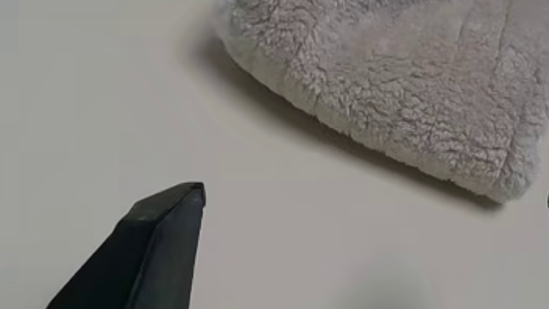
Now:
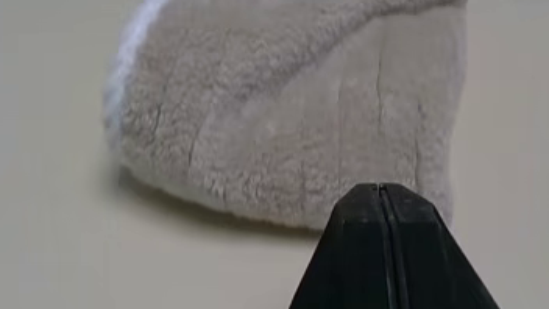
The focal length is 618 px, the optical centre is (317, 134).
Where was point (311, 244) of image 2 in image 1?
[381, 171]
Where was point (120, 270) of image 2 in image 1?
[191, 140]
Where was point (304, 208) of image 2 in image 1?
[392, 133]
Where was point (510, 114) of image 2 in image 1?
out of view
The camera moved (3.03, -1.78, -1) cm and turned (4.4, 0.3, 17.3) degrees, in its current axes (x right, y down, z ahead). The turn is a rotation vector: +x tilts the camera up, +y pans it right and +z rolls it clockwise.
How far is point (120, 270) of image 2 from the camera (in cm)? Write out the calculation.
Match in image 1: (191, 140)
Lens distortion: small
With the camera's turn undone = (191, 140) rotated by (-4.4, -0.3, -17.3) degrees = (202, 225)
Disparity in x = 202 - 120 = 82 px
Pixels from centre = 202 - 317 = -115 px
Depth = (focal length * move right - pixels from centre * move ahead) / disparity = (618 * 3.03 - (-115) * (-1)) / 82 = (1872.54 - 115) / 82 = 1757.54 / 82 = 21.4 cm
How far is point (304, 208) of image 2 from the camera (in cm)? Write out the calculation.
Match in image 1: (392, 133)
Lens distortion: small
With the camera's turn undone = (392, 133) rotated by (-4.4, -0.3, -17.3) degrees = (392, 158)
Disparity in x = 392 - 304 = 88 px
Pixels from centre = 392 - 317 = 75 px
Depth = (focal length * move right - pixels from centre * move ahead) / disparity = (618 * 3.03 - 75 * (-1)) / 88 = (1872.54 - (-75)) / 88 = 1947.54 / 88 = 22.1 cm
